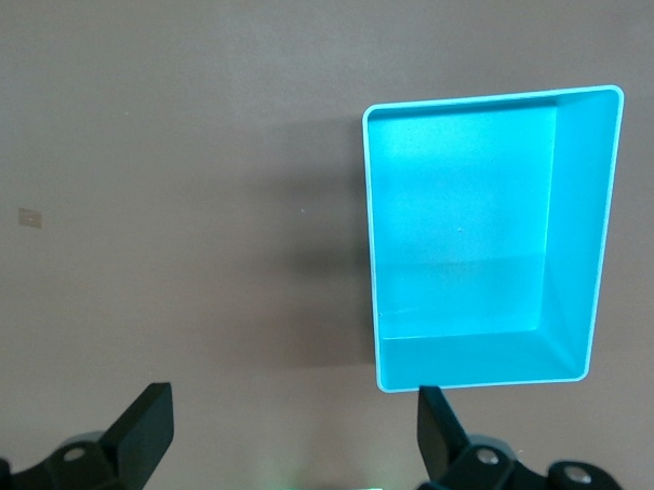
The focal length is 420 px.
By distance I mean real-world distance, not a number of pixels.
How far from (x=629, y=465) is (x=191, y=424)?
26.35 inches

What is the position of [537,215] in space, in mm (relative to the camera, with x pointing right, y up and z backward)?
(262, 37, -518)

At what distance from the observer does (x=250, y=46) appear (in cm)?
46.9

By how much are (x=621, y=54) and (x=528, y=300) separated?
30.7 centimetres

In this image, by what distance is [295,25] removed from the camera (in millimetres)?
461

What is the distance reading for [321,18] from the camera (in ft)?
1.504

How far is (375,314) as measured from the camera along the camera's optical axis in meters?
0.458

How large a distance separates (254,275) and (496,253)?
1.032 ft

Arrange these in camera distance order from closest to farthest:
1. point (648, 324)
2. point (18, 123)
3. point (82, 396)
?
point (18, 123)
point (648, 324)
point (82, 396)

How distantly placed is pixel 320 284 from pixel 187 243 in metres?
0.181

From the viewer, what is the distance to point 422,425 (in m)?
0.141

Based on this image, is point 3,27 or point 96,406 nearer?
point 3,27

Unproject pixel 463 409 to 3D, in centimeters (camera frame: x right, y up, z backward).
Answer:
(19.9, -24.1, -60.9)

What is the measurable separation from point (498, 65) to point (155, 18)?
0.389 meters

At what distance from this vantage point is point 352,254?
540mm

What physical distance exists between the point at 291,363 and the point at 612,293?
0.443 m

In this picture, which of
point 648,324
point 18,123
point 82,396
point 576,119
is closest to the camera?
point 576,119

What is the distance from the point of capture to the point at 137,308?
0.571 meters

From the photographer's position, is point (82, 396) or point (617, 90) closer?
point (617, 90)

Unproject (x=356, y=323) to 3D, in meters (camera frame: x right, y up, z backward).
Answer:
(0.040, -0.106, -0.570)

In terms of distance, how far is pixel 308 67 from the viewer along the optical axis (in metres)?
0.474

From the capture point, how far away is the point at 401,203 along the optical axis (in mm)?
517

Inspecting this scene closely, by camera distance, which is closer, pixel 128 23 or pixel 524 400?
pixel 128 23
